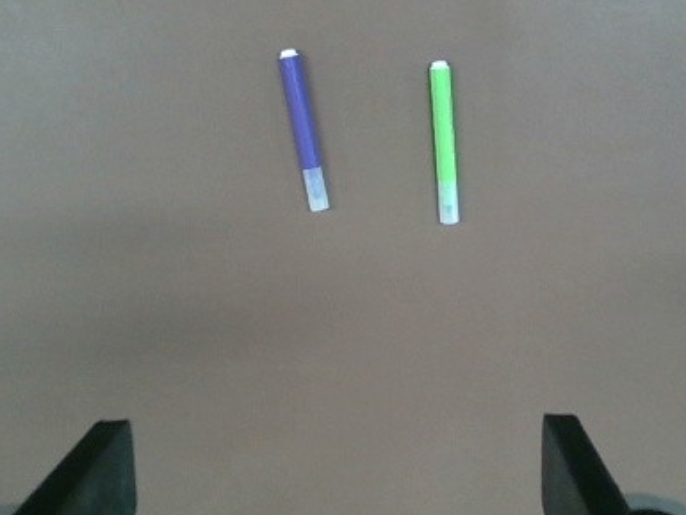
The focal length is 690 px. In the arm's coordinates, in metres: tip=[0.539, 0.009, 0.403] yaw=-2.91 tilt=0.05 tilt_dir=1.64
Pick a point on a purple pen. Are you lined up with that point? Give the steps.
Purple pen: pixel (291, 59)
Where the gripper would land: (376, 177)
Error right in the picture ≈ -0.066 m
Error up in the picture ≈ 0.098 m
Picture right, in the arm's axes = (cos(yaw), sin(yaw)) = (cos(-2.91), sin(-2.91)) = (-0.973, -0.230)
Picture up, in the arm's axes = (-sin(yaw), cos(yaw)) = (0.230, -0.973)
Move = error right × picture right + error up × picture up = -0.066 × (-0.973, -0.230) + 0.098 × (0.230, -0.973) = (0.087, -0.080) m
New position = tip + move = (0.539, 0.009) + (0.087, -0.080) = (0.626, -0.071) m
Length of the move = √(0.087² + (-0.080)²) = 0.118 m
Lined up (within 0.02 m)? 0.118 ≥ 0.02, so no
